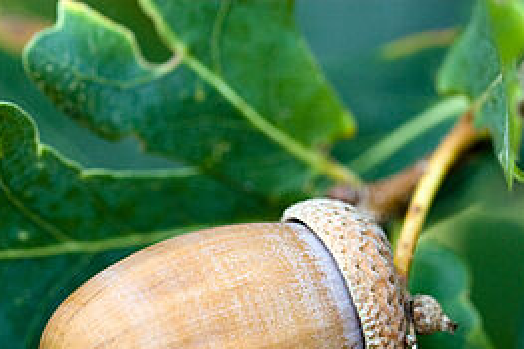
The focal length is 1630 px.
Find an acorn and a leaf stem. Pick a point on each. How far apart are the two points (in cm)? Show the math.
Acorn: pixel (230, 332), depth ≈ 11.3 cm
Leaf stem: pixel (433, 186), depth ≈ 12.8 cm
Gap in the image plane ≈ 2.0 cm
Depth gap = 12.8 - 11.3 = 1.5 cm
Total distance = √(gap in the image plane² + depth gap²) = √(2.0² + 1.5²) = 2.5 cm
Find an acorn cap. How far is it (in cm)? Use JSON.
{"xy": [363, 286], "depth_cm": 11.7}
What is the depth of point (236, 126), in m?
0.14
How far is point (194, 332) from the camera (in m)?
0.11
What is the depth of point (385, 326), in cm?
11.8
